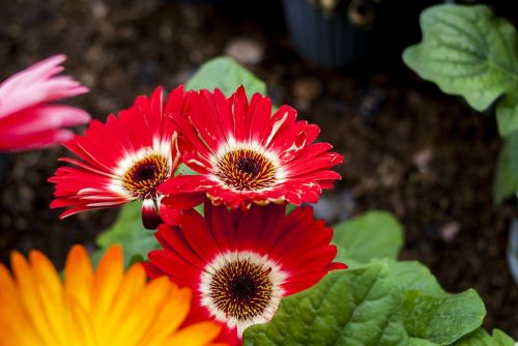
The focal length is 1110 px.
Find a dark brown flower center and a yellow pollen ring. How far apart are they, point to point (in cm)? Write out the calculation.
Dark brown flower center: pixel (241, 289), depth ≈ 52.2 cm
Yellow pollen ring: pixel (246, 170), depth ≈ 52.4 cm
Difference in the image plane ≈ 5.6 cm
Depth difference = 52.4 − 52.2 = 0.2 cm
Total distance = √(difference in the image plane² + depth difference²) = √(5.6² + 0.2²) = 5.6 cm
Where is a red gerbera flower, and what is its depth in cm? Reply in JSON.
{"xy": [250, 151], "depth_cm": 52.5}
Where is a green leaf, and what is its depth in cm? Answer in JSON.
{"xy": [225, 78], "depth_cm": 70.1}
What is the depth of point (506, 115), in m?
0.741
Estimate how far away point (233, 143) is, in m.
0.524
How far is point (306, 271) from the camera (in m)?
0.505
